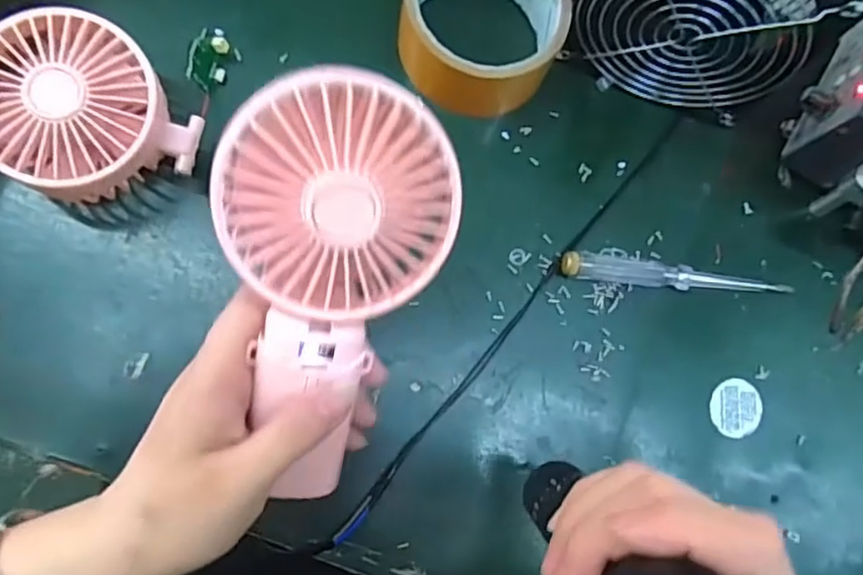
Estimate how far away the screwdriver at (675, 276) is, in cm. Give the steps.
Edge pixels: (560, 267), (792, 289)
Physical span parallel to the image plane ~ 13.7 cm
Apparent span = sqrt((792 - 560)**2 + (289 - 267)**2) = 233 px
Focal length ~ 640 px
Depth = focal length * physical span / apparent span = 640 * 13.7 / 233 = 37.6 cm
